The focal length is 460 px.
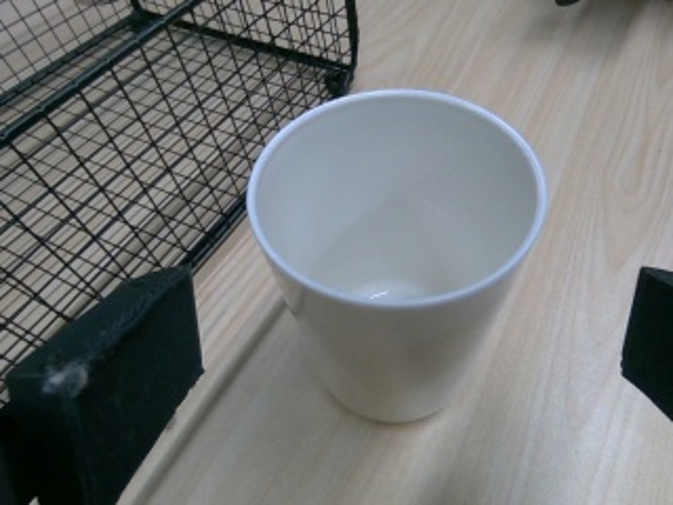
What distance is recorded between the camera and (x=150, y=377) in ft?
0.237

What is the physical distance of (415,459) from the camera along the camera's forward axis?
16.7cm

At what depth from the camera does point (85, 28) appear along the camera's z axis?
0.380 metres

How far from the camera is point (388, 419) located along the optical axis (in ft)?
0.555

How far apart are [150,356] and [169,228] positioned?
0.587 feet

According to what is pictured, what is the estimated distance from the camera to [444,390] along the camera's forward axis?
0.151 m

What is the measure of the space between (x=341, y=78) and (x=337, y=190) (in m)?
0.170

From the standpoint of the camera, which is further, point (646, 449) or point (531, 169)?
point (646, 449)

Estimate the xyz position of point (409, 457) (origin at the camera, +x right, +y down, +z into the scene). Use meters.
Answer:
(0.027, 0.076, 0.167)

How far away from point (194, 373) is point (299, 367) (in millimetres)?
109

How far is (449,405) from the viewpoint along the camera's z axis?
0.177 metres

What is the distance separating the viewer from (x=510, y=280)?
10.1cm

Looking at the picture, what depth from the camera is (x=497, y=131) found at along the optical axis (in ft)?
0.398

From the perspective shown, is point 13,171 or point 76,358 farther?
point 13,171

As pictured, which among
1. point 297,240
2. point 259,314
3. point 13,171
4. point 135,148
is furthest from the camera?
point 135,148

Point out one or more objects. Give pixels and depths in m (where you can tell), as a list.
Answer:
- wire basket [83,135]
- cup [398,253]: 0.184 m

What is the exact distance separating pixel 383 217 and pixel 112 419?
12.2 centimetres

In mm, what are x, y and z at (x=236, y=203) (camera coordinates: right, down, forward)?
(-51, -26, 241)
